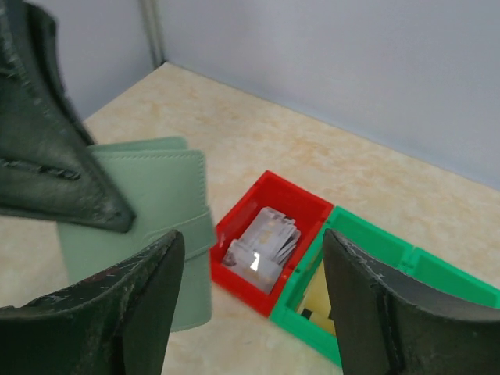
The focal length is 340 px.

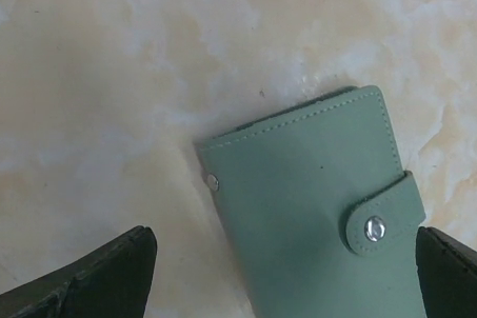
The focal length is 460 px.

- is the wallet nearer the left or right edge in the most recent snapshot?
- Right
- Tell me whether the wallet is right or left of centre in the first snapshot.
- Left
